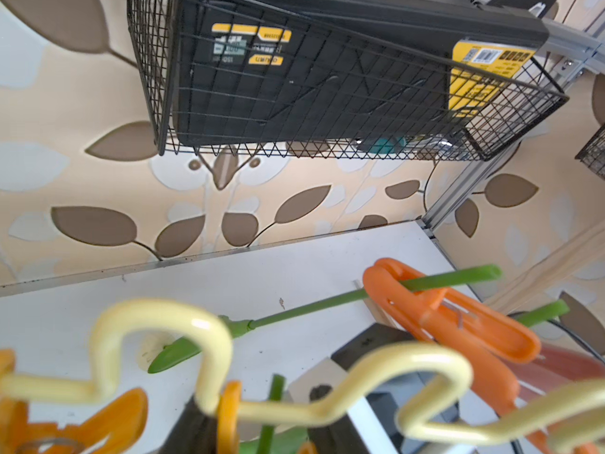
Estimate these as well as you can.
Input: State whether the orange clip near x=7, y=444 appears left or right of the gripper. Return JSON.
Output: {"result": "left"}
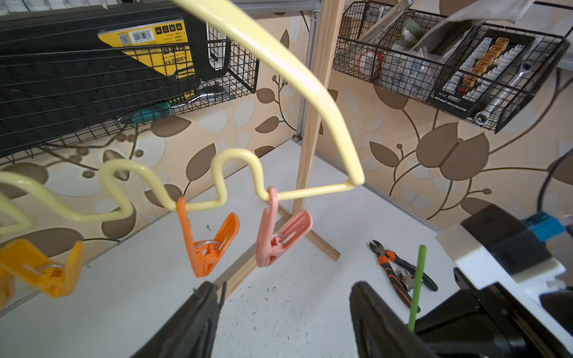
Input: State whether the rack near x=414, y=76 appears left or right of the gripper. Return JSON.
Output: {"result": "right"}
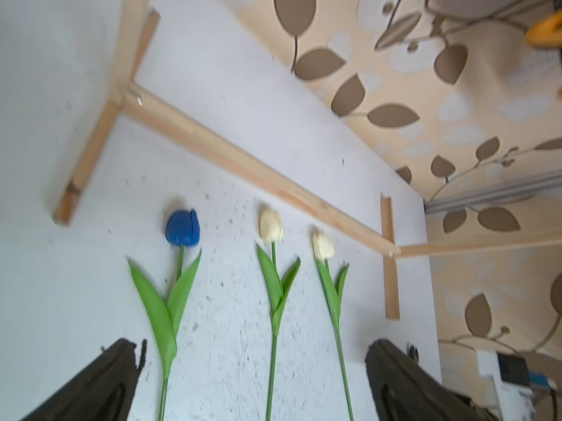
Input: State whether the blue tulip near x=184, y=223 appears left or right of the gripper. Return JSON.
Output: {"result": "left"}
